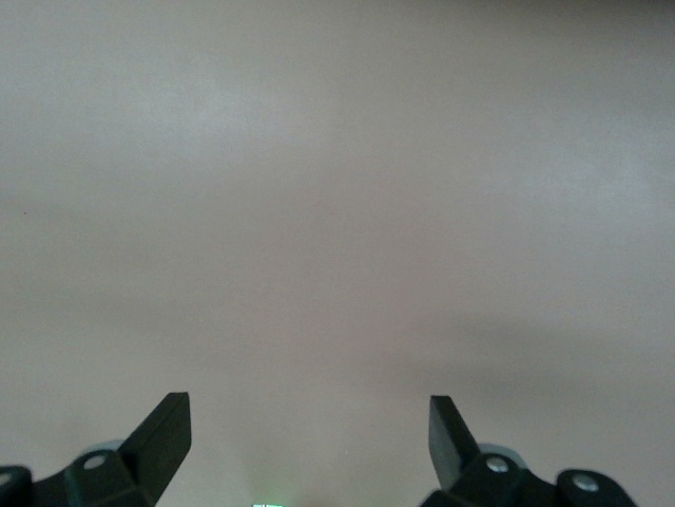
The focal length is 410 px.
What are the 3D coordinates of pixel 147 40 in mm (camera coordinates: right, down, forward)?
(-275, -306, 576)

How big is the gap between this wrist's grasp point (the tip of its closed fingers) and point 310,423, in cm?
52.2

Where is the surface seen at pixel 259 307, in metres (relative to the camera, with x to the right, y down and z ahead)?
(-0.122, 0.080, 0.621)

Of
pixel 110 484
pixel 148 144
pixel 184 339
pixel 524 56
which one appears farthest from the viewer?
pixel 184 339

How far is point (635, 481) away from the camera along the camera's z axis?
2.050 ft

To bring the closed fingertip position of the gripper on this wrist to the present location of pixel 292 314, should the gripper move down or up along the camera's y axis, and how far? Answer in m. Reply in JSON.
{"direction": "down", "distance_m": 0.030}

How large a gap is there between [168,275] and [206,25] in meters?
0.364

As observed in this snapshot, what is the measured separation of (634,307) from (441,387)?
0.304 meters

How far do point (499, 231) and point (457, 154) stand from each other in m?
0.126

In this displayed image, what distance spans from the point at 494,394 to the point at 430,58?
499 mm

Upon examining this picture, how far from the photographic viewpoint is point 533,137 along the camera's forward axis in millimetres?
567

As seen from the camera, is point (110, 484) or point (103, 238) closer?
point (110, 484)

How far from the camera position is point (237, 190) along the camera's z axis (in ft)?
1.965

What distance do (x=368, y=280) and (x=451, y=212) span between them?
0.155m

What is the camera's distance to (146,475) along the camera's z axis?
0.383 feet

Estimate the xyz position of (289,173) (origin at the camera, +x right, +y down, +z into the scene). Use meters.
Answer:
(-0.073, -0.118, 0.592)

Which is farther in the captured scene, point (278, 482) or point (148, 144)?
point (278, 482)

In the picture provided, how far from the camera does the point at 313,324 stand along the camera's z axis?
62.0cm

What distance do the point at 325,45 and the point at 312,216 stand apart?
0.777 ft

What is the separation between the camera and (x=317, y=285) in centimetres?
61.2

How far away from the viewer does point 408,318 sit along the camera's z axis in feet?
2.005

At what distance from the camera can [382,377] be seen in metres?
0.626

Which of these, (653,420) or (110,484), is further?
(653,420)

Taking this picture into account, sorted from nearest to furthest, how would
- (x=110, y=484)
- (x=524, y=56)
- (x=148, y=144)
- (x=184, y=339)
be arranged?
(x=110, y=484) < (x=524, y=56) < (x=148, y=144) < (x=184, y=339)

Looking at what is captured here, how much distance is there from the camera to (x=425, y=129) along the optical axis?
573 millimetres

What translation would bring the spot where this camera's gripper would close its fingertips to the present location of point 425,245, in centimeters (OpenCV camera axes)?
(13.5, -7.4, 43.2)

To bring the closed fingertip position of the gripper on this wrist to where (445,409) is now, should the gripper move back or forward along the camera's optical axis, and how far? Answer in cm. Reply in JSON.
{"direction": "back", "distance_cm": 3.1}
